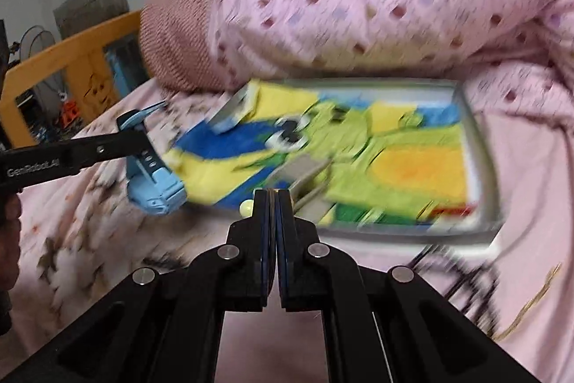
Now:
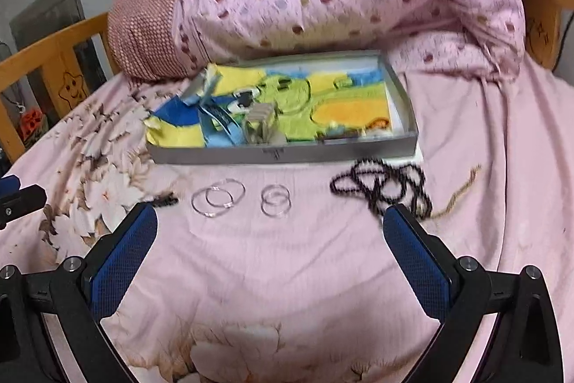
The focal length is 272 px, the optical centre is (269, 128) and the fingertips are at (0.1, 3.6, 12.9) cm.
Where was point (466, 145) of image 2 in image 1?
[550, 231]
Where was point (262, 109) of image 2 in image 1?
[307, 164]
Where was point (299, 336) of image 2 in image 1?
out of view
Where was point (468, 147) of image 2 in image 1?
[552, 235]
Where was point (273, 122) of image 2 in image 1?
[320, 180]
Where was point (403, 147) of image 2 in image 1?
[481, 237]
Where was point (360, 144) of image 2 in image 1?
[431, 236]
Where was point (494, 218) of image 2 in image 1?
[557, 353]
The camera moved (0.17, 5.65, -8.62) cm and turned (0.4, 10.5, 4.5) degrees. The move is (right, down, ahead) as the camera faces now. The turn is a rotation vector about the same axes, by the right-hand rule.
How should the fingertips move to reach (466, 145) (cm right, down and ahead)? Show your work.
Same point in image 1: (550, 231)
Lens distortion: too large to triangulate
Depth ≈ 26.0 cm
Right of the camera ≈ 23.3 cm
Down from the camera ≈ 2.0 cm
From the fingertips = (right, down, depth) - fingertips = (23.3, 2.0, 26.0) - (0.1, 3.6, 12.9) = (23.2, -1.6, 13.1) cm
Between the fingers? no
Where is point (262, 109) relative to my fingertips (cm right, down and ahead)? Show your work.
Same point in image 1: (307, 164)
Lens distortion: small
With the camera's turn undone = (307, 164) rotated by (-0.4, -10.5, -4.5) degrees = (260, 164)
Shift in y = 164 - 109 = 55 px
Pixels from centre = 164 - 128 = 36 px
Depth = (focal length × move down - pixels from centre × move ahead) / shift = (272 × 5.65 - 36 × (-8.62)) / 55 = (1536.8 - (-310.32)) / 55 = 1847.12 / 55 = 33.6 cm
Right of the camera = (x - centre x) × depth / focal length = (262 - 269) × 33.6 / 272 = -0.9 cm
Down from the camera = (y - centre y) × depth / focal length = (109 - 128) × 33.6 / 272 = -2.3 cm
From the fingertips = (right, down, depth) - fingertips = (-0.9, -2.3, 33.6) - (0.1, 3.6, 12.9) = (-1.0, -5.9, 20.7) cm
Between the fingers? no
